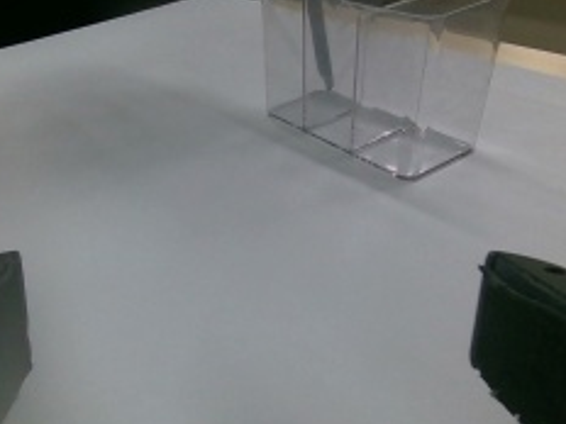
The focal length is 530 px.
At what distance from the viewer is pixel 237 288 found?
22.8cm

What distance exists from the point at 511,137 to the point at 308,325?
19.4 centimetres

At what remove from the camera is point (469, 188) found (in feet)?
0.952

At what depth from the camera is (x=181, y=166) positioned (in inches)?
12.51

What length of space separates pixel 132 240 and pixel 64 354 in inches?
2.99

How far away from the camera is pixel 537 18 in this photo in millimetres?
1456

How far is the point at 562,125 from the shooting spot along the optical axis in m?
0.343

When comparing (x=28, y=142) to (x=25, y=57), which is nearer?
(x=28, y=142)

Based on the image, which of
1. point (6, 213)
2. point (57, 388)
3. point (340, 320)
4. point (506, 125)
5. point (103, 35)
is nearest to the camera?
point (57, 388)

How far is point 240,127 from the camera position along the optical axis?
0.361 meters

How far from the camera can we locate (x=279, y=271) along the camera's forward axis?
0.237 metres

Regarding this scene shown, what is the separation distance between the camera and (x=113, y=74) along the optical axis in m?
0.459

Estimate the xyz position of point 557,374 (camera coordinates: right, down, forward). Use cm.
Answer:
(3.8, 2.3, 7.8)

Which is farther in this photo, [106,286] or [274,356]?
[106,286]

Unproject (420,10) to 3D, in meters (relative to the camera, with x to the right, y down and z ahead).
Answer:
(0.072, -0.107, 0.304)

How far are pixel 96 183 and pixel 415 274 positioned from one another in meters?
0.185

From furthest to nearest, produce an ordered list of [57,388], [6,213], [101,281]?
[6,213]
[101,281]
[57,388]

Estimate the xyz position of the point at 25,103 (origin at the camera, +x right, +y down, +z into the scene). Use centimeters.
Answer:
(-21.0, -8.9, 41.2)

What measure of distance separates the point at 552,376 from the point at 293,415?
11.2cm

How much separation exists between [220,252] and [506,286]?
0.175 meters

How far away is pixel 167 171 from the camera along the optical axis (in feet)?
1.031

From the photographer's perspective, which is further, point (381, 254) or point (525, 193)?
point (525, 193)

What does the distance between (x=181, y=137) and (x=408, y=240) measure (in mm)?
169
